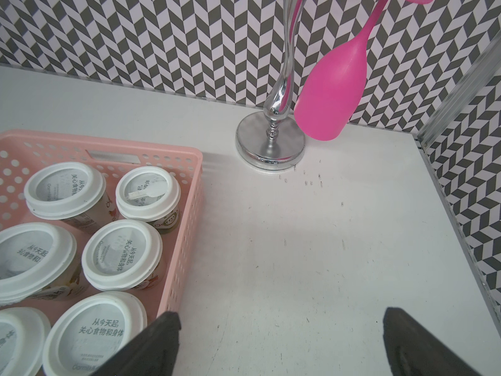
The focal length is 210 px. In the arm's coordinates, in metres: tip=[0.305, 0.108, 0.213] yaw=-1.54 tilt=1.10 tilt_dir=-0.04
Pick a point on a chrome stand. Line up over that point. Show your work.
Chrome stand: pixel (270, 137)
Spot straight below the gripper: (250, 344)
Offset right in the picture ≈ 0.023 m
Offset up in the picture ≈ 0.330 m
Picture right, in the arm's axes = (cos(yaw), sin(yaw)) = (cos(-1.54), sin(-1.54)) = (0.031, -1.000)
Picture up, in the arm's axes = (-sin(yaw), cos(yaw)) = (1.000, 0.031)
Move = offset right × picture right + offset up × picture up = 0.023 × (0.031, -1.000) + 0.330 × (1.000, 0.031) = (0.331, -0.013) m
Target = tip + move = (0.305, 0.108) + (0.331, -0.013) = (0.636, 0.095) m
Distance to move = √(0.331² + (-0.013)²) = 0.331 m
Lined up before moving (within 0.02 m)? 0.331 ≥ 0.02, so no
